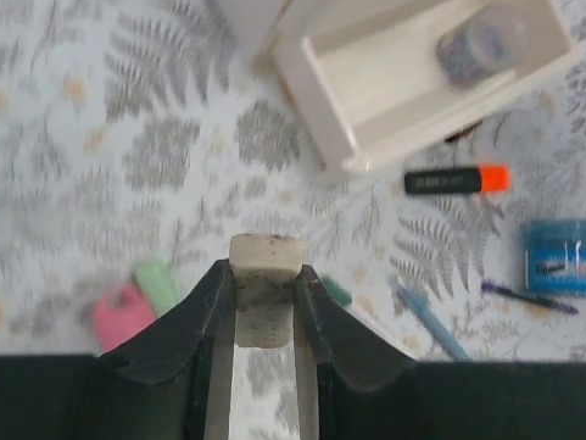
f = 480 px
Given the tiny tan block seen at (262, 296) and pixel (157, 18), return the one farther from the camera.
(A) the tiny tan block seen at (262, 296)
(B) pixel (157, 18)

B

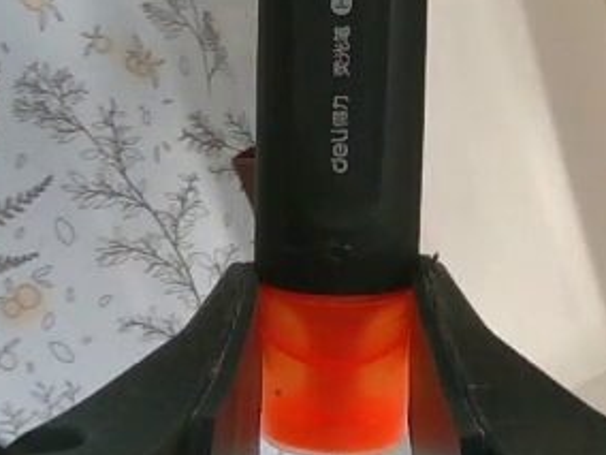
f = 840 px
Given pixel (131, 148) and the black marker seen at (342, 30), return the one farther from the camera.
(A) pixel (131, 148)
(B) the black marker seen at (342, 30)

A

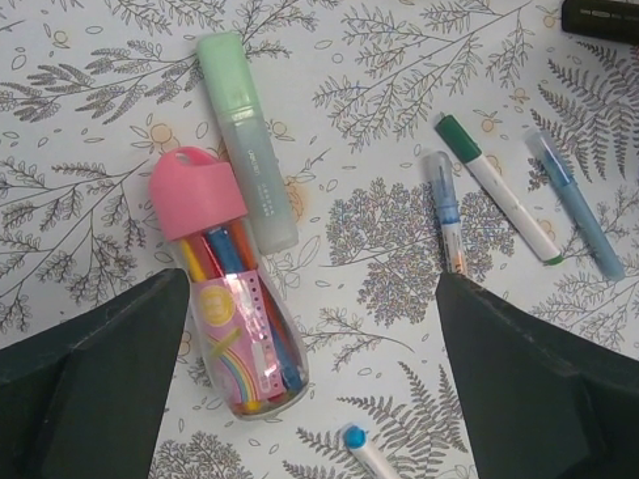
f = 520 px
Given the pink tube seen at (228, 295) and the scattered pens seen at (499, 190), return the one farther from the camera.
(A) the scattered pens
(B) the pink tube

A

